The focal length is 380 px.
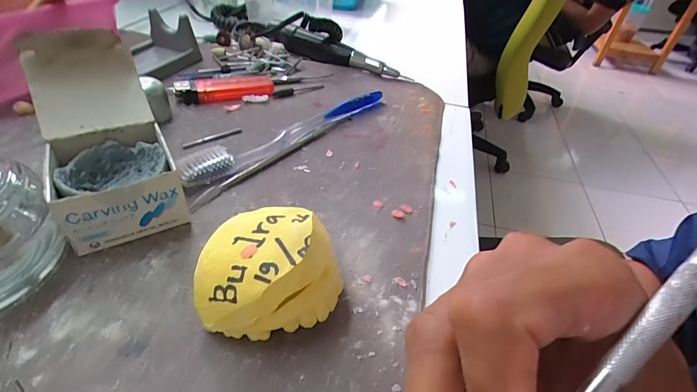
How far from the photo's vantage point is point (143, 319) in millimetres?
163

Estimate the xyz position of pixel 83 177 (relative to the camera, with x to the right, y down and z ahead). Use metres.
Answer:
(-0.142, -0.010, 0.202)

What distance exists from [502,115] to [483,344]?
4.468 feet

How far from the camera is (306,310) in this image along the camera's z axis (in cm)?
15.6

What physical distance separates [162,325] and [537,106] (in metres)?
2.142

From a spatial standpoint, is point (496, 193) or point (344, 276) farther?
point (496, 193)

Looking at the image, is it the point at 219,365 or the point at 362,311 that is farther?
the point at 362,311

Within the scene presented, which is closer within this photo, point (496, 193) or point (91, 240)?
point (91, 240)

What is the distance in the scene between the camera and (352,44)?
55.4 cm

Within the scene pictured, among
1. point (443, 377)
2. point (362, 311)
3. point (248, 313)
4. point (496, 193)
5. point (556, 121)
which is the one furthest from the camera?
point (556, 121)

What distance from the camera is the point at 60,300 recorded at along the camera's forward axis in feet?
0.546

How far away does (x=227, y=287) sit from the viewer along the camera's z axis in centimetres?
14.9

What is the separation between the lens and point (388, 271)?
7.64 inches

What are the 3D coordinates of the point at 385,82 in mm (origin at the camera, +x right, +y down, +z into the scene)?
(37, -114, 378)

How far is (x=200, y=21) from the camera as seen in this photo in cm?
48.0

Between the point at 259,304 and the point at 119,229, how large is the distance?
0.301 feet

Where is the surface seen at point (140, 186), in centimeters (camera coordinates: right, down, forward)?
(-9.8, -0.5, 17.9)

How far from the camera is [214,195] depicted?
224 millimetres

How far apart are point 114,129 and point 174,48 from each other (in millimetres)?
202

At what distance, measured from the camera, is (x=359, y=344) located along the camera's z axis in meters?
0.162

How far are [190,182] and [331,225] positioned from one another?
8.9 cm

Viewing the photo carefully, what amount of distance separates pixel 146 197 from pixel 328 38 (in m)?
0.268

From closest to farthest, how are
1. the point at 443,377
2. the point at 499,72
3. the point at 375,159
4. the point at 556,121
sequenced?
1. the point at 443,377
2. the point at 375,159
3. the point at 499,72
4. the point at 556,121
